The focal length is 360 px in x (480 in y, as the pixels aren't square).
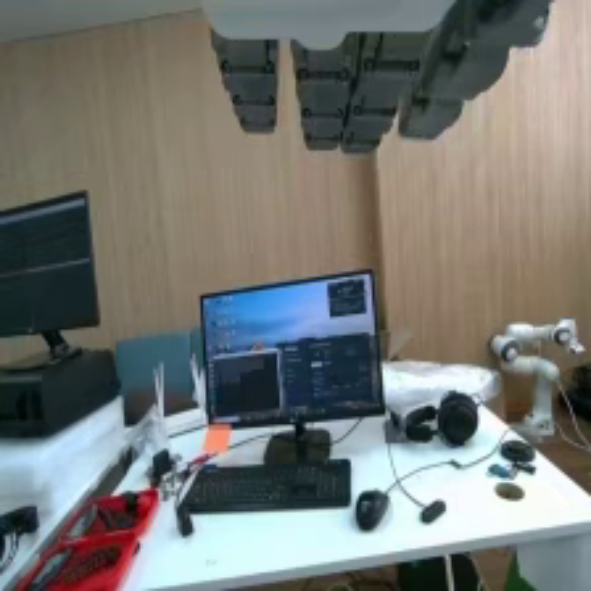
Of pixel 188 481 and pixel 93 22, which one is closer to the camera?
pixel 188 481

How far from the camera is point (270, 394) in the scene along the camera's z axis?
1.114 m

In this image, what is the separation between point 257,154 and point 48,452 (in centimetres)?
204.3

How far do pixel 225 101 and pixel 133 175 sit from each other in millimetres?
807

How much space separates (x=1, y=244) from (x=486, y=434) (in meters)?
1.631

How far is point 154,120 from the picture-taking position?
266.4 cm

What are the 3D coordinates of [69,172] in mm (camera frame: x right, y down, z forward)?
(-1725, -690, 2696)

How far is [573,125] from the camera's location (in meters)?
2.605

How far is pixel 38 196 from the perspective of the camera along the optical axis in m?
2.712

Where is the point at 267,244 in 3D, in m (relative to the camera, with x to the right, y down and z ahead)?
(-0.236, -0.285, 2.722)

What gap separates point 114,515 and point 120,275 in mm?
2101

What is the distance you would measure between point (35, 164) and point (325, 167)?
2.177 meters

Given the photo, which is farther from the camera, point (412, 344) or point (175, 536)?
point (412, 344)

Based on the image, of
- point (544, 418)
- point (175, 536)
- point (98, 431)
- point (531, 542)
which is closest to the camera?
point (531, 542)

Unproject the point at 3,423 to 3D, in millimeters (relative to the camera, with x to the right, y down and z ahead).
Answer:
(-855, 281, 1038)

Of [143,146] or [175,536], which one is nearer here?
[175,536]

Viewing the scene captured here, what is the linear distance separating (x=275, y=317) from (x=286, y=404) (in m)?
0.203

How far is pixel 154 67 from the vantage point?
2.646 m

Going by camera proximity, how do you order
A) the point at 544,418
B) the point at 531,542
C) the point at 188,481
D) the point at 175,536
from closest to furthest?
the point at 531,542 < the point at 175,536 < the point at 188,481 < the point at 544,418

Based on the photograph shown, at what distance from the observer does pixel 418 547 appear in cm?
73.4

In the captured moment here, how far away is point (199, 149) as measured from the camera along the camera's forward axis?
105.19 inches

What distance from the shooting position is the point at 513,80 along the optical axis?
257.4 centimetres

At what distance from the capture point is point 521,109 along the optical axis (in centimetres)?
258.8
